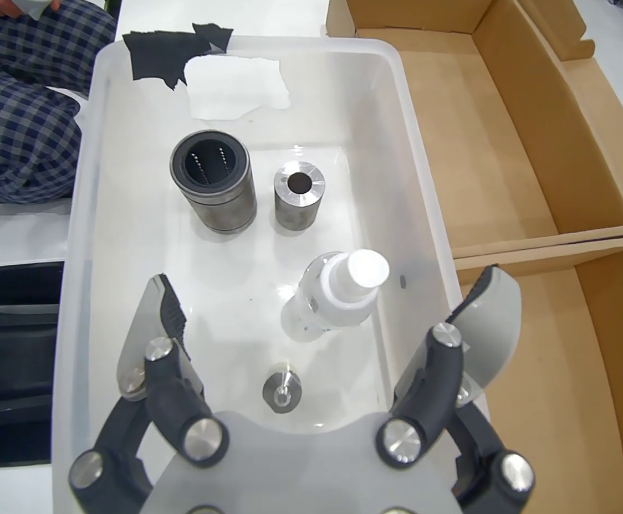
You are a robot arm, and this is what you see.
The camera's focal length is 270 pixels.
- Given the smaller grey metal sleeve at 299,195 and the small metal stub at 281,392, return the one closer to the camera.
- Pretty sure it's the small metal stub.
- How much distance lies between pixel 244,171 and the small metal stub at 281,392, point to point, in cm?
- 14.1 centimetres
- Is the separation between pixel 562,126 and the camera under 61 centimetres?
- Yes
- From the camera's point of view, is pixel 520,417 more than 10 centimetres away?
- Yes
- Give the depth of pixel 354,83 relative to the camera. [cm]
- It's roughly 20.2 centimetres from the lens.
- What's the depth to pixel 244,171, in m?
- About 0.173 metres from the camera.
